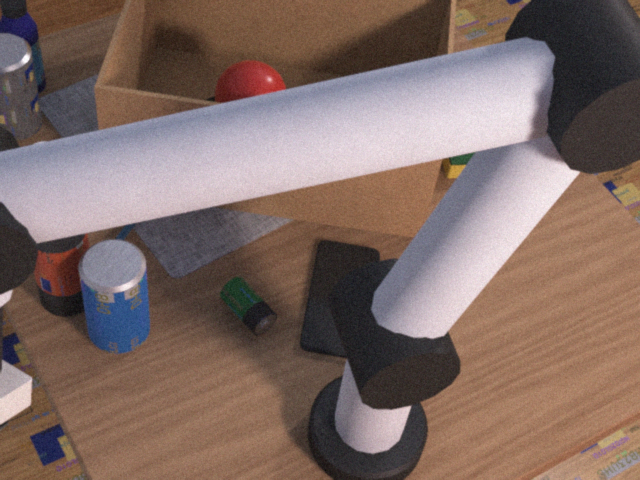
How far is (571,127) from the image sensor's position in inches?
26.75

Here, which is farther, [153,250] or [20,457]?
[20,457]

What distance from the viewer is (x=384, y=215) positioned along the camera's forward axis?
1.229 meters

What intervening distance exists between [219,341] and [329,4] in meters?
0.457

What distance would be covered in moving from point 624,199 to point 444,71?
174.8cm

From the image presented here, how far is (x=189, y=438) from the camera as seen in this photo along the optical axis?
1071 mm

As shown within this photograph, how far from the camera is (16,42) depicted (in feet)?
4.013

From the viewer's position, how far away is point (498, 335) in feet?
3.878

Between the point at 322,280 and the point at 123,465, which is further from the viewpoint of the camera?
the point at 322,280

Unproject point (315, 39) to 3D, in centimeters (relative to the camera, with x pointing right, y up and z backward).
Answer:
(-0.6, 26.0, -136.5)

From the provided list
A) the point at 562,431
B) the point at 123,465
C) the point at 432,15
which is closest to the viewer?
the point at 123,465

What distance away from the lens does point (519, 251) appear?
4.129 feet

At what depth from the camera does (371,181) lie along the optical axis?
1185 mm

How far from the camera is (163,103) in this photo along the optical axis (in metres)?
1.127

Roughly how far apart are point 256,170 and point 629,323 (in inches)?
25.58

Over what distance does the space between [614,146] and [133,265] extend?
1.698 ft

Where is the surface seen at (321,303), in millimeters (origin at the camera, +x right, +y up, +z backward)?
(2, -71, -1177)
